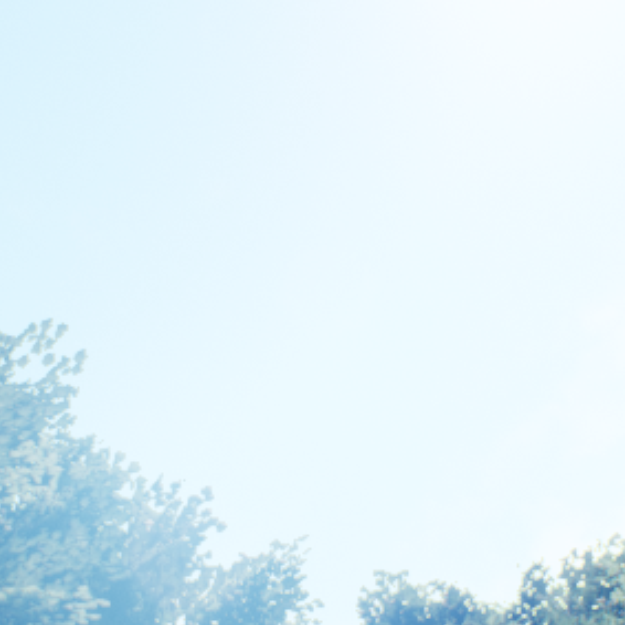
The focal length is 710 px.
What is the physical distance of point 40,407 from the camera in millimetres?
25375

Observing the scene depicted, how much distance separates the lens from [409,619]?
49.8m

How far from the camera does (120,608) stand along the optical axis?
26796mm

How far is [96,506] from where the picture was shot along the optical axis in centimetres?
2916

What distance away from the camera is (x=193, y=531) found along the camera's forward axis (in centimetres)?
3010

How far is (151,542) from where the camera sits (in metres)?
30.0

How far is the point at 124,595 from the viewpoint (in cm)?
2678

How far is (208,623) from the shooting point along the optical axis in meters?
31.1
